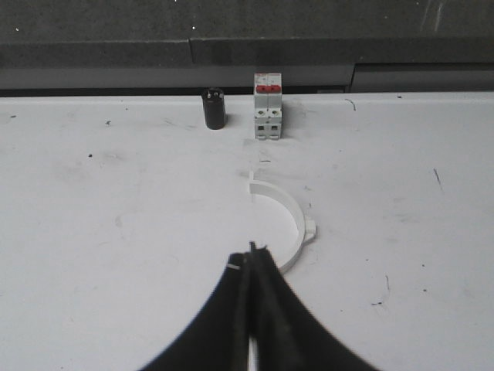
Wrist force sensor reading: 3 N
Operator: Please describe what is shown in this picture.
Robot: A dark gripper is positioned above a scuffed white surface on which there are a small black object, a white and red block resembling a circuit breaker, and a curved white strip.
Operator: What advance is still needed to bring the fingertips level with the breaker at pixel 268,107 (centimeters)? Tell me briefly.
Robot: The approach-axis offset between the TCP and the breaker at pixel 268,107 is 39.0 centimeters.
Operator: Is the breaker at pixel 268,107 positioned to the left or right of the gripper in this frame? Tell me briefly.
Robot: To line up with the breaker at pixel 268,107, the gripper must shift right.
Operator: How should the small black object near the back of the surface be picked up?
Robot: It should be gripped gently around its sides and lifted straight up so that it does not tip over.
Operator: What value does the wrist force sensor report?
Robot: The wrist force sensor reports 3 N.
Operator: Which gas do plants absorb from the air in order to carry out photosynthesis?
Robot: Plants absorb carbon dioxide from the air for photosynthesis.
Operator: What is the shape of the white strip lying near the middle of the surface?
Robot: A curved arc
